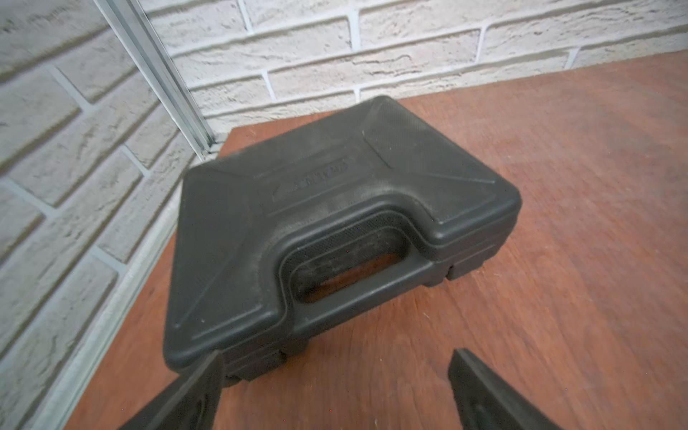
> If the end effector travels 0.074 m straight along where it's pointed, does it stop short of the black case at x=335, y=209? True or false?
true
